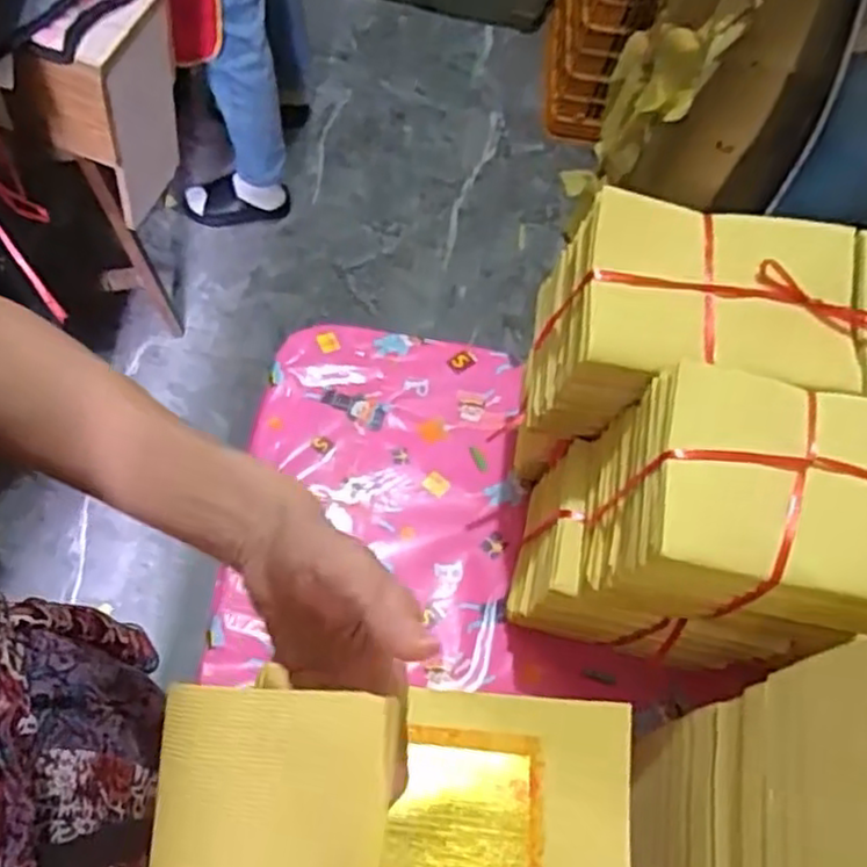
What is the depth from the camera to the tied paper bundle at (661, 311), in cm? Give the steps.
Opposite edges: (526, 374), (862, 374)
Actual span across the line of sight ≈ 22.5 cm
Span in pixels = 862 - 526 = 336 px
Focal length ≈ 810 px
Depth = focal length · actual span / span in pixels = 810 · 22.5 / 336 = 54.2 cm
